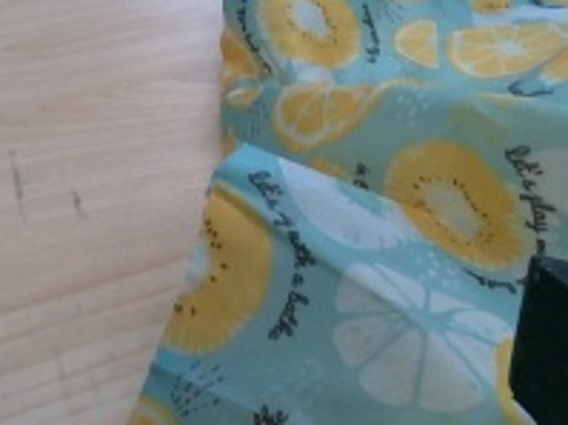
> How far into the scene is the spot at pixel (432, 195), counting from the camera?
The depth is 16.1 centimeters.
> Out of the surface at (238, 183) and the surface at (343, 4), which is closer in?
The surface at (238, 183) is closer to the camera.
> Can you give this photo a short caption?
Fruit-patterned fabric on pale wood
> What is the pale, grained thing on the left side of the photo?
A light wooden surface.
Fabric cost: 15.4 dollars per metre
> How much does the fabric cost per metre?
15.4 dollars
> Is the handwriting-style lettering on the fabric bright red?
No, it's black.
